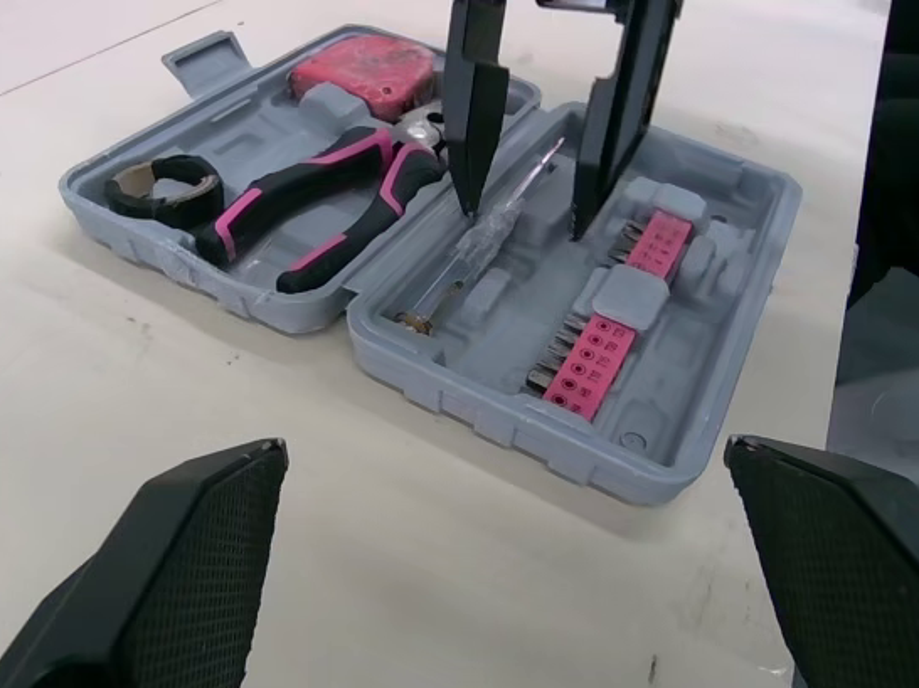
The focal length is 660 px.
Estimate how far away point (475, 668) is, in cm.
16.3
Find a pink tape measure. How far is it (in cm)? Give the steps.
Pixel: (362, 71)
Opposite edges: (309, 57), (431, 89)
Span in the image = √((431 - 309)² + (89 - 57)²) = 126 px
Real span ≈ 6.2 cm
Depth = focal length × real span / span in the image = 660 × 6.2 / 126 = 32.5 cm
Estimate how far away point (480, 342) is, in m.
0.222
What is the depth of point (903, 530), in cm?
6.5
